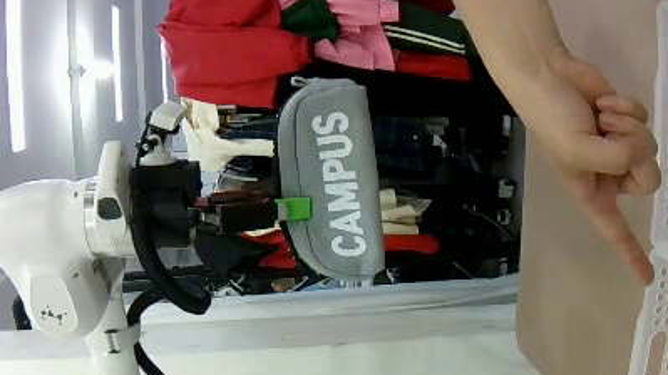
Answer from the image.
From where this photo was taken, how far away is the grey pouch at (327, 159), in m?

0.600 meters

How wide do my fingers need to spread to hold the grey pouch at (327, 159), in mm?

100 millimeters

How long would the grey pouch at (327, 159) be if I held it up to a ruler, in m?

0.199 meters

